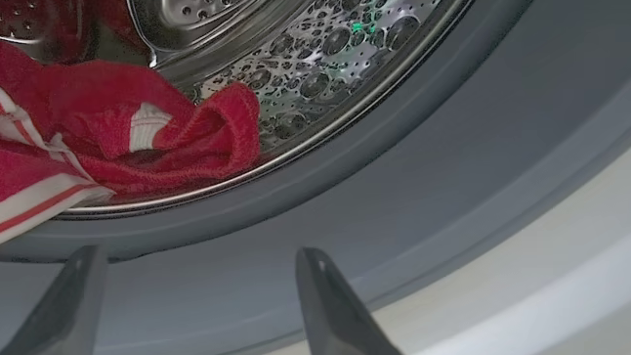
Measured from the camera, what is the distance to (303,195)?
16.4 cm

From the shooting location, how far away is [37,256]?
0.149 meters

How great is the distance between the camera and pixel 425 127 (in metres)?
0.156

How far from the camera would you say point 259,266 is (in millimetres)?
152

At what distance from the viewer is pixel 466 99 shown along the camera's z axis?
0.489 feet

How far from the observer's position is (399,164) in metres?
0.154

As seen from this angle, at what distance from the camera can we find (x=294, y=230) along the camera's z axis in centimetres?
15.7

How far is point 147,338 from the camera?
138mm

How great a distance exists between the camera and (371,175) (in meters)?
0.156
